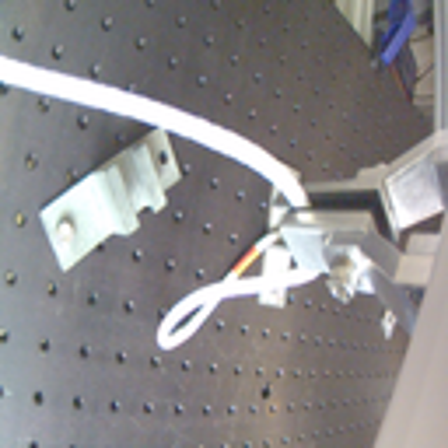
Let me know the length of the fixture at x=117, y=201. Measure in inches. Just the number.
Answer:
3.4
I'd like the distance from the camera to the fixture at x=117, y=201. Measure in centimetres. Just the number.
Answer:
18.7
